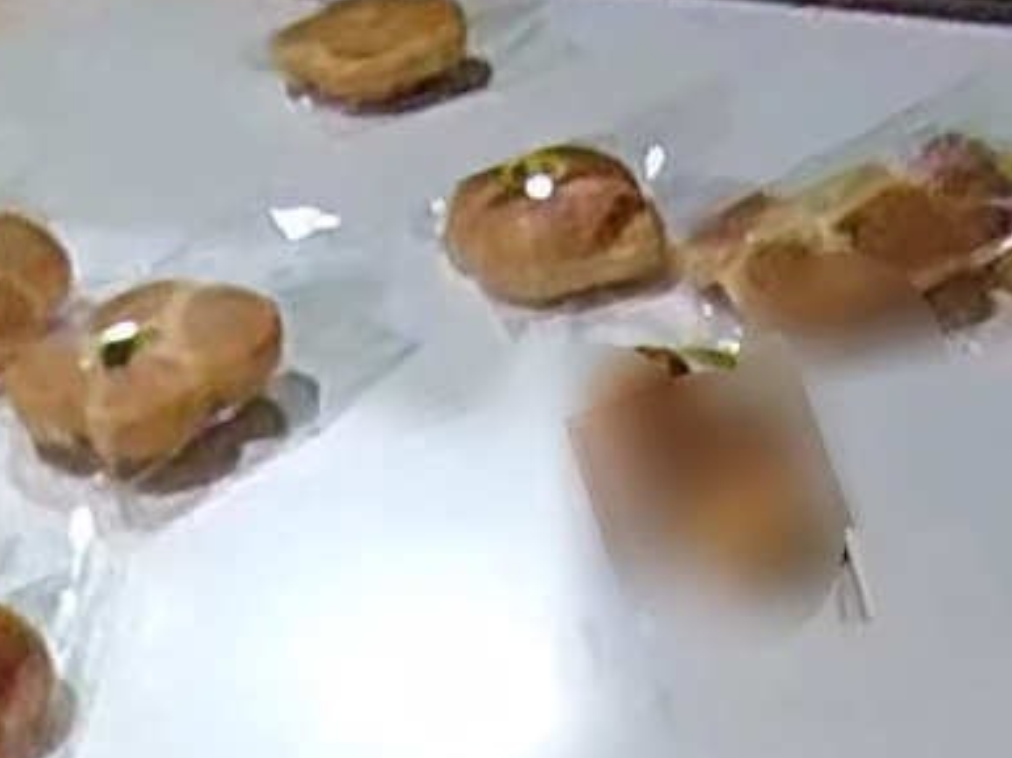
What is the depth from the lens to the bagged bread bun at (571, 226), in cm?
101.7
